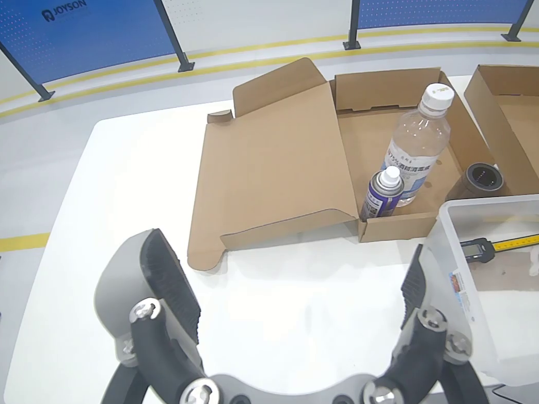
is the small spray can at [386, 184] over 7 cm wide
Nope.
